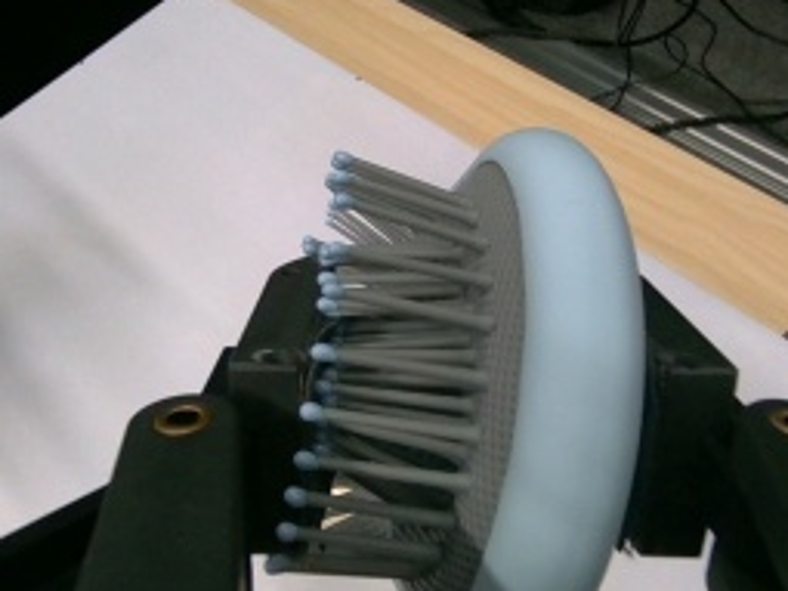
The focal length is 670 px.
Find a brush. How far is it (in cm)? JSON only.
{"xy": [461, 462], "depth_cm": 7.8}
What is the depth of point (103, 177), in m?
0.480
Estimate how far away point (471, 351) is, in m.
0.081
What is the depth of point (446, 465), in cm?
8.0
